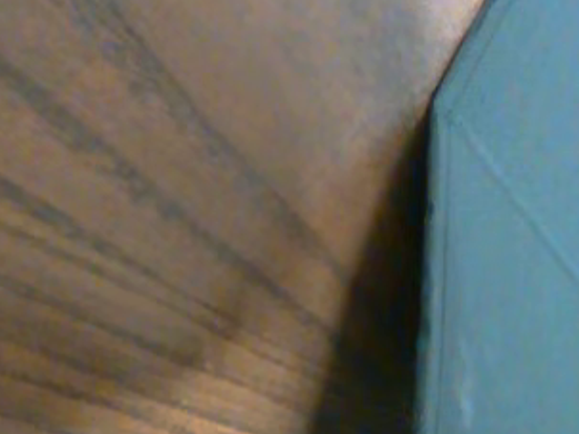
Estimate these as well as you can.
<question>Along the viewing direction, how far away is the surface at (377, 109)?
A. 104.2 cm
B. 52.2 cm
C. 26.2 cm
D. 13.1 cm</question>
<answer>D</answer>
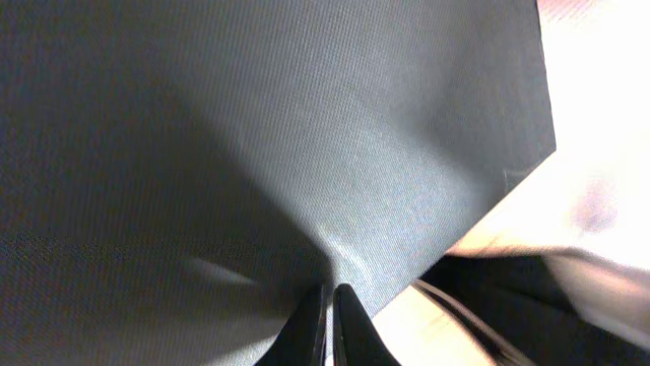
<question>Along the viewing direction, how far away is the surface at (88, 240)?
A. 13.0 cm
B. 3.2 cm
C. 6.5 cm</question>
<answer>C</answer>
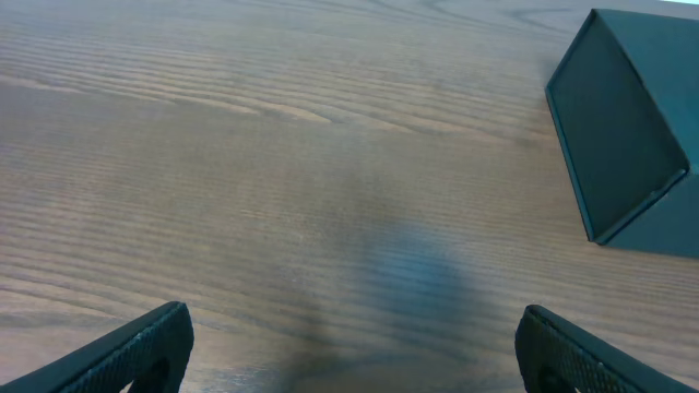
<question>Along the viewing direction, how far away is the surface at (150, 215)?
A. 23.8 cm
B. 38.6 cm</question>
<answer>A</answer>
